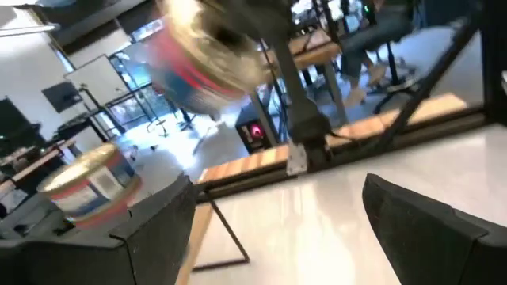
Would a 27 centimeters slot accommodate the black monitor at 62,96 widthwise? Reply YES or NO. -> NO.
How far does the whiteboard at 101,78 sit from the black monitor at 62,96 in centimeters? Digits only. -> 132.4
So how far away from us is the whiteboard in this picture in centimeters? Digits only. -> 436.2
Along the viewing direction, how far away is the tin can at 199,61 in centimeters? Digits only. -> 15.0
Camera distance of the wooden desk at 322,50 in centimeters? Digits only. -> 169.2
